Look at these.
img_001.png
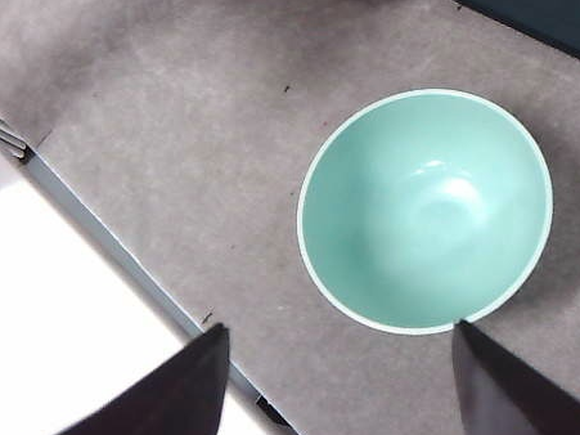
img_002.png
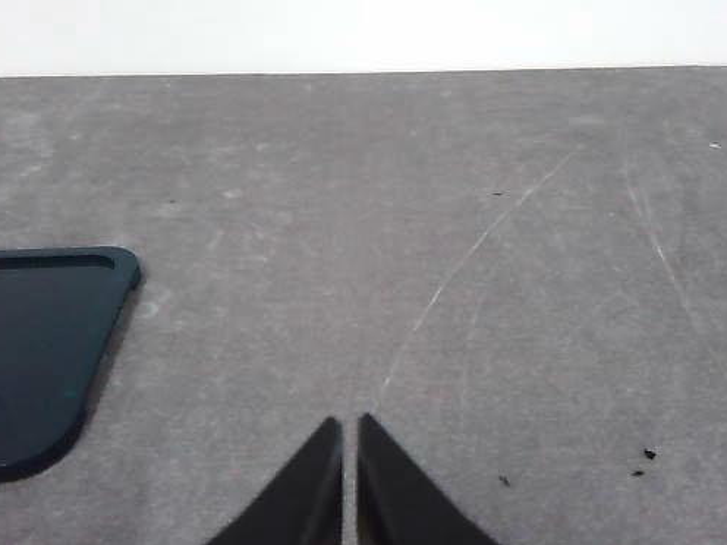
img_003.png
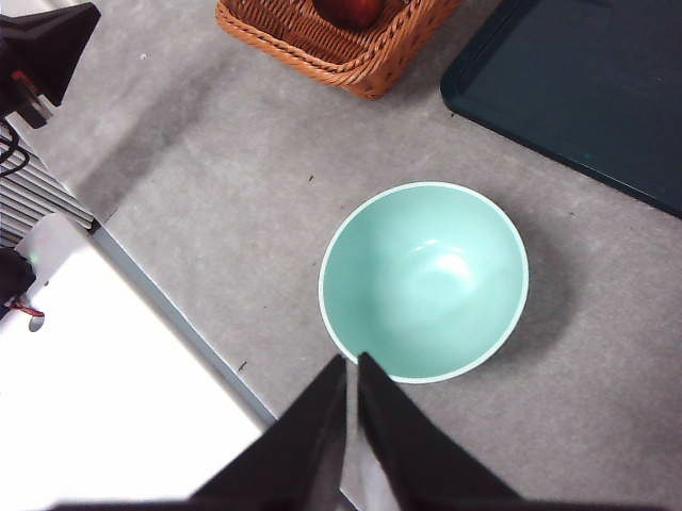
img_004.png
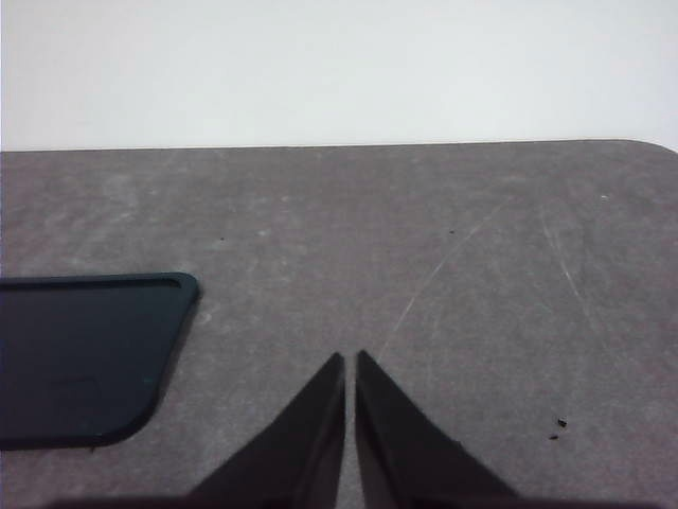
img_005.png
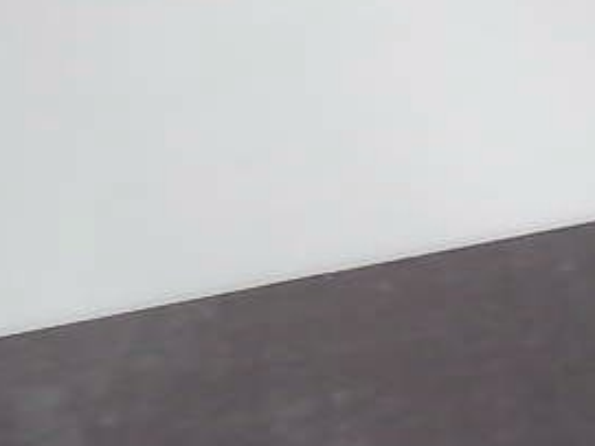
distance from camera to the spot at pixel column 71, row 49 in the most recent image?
Roughly 0.719 m from the viewpoint.

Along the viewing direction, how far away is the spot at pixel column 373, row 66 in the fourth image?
That's 0.648 m.

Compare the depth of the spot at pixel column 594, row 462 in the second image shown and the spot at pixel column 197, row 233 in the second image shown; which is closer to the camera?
I'd say the spot at pixel column 594, row 462 in the second image shown.

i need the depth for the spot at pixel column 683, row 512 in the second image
Roughly 0.243 m.

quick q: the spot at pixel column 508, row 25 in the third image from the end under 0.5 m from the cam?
yes

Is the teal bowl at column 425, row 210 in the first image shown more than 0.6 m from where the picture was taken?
no

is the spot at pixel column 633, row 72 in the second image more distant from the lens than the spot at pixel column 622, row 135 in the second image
yes

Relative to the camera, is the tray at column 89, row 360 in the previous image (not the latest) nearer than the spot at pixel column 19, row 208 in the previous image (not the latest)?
yes

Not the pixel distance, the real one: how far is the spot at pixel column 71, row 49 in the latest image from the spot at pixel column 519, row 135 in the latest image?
Close to 0.329 m.

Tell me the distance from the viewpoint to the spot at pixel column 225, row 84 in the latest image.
About 0.724 m.

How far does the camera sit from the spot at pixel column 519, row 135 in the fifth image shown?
The camera is 0.731 m from the spot at pixel column 519, row 135 in the fifth image shown.

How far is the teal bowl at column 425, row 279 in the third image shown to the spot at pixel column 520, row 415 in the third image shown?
I'd say 0.098 m.

